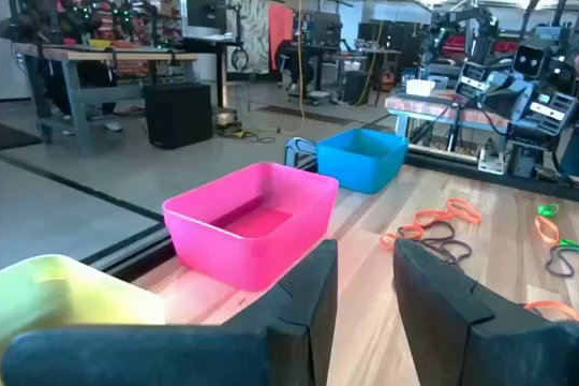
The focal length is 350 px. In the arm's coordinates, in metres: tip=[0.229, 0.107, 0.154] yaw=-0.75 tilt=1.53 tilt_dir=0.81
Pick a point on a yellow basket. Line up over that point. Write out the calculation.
Yellow basket: pixel (53, 293)
Where the gripper would land: below the image
Offset right in the image ≈ -0.210 m
Offset up in the image ≈ 0.111 m
Image right, in the arm's axes = (cos(yaw), sin(yaw)) = (cos(-0.75), sin(-0.75)) = (0.732, -0.682)
Image up, in the arm's axes = (-sin(yaw), cos(yaw)) = (0.682, 0.732)
Move = offset right * image right + offset up * image up = -0.210 * (0.732, -0.682) + 0.111 * (0.682, 0.732) = (-0.078, 0.224) m
New position = tip + move = (0.229, 0.107) + (-0.078, 0.224) = (0.151, 0.331) m
Distance to move = sqrt((-0.078)^2 + 0.224^2) = 0.237 m
Lined up already (within 0.02 m)? 0.237 >= 0.02, so no
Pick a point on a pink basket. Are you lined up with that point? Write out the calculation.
Pink basket: pixel (246, 223)
Where the gripper would land: below the image
Offset right in the image ≈ -0.119 m
Offset up in the image ≈ 0.314 m
Image right, in the arm's axes = (cos(yaw), sin(yaw)) = (cos(-0.75), sin(-0.75)) = (0.732, -0.682)
Image up, in the arm's axes = (-sin(yaw), cos(yaw)) = (0.682, 0.732)
Move = offset right * image right + offset up * image up = -0.119 * (0.732, -0.682) + 0.314 * (0.682, 0.732) = (0.127, 0.311) m
New position = tip + move = (0.229, 0.107) + (0.127, 0.311) = (0.356, 0.418) m
Distance to move = sqrt(0.127^2 + 0.311^2) = 0.336 m
Lined up (within 0.02 m)? 0.336 >= 0.02, so no
